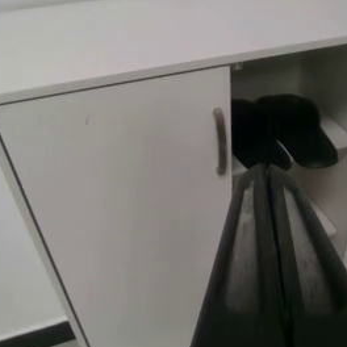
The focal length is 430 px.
Q: Looking at this photo, what's the depth of point 95,88? In centimeters, please. A rough figure will do.
A: 44
Q: Give me the range from the camera to the cabinet at 180,36. In centimeters, please. A rough figure will do.
A: 49
Q: Out of point 41,58 and point 74,295, which one is the farther away?
A: point 74,295
Q: Camera-to-point 163,14 range? In centimeters, please. A rough figure will do.
A: 56
Q: Let me know the depth of point 96,164. In centimeters, please. A rough figure will do.
A: 48
Q: depth from camera for point 94,140
In centimeters, please. A rough figure will do.
A: 47
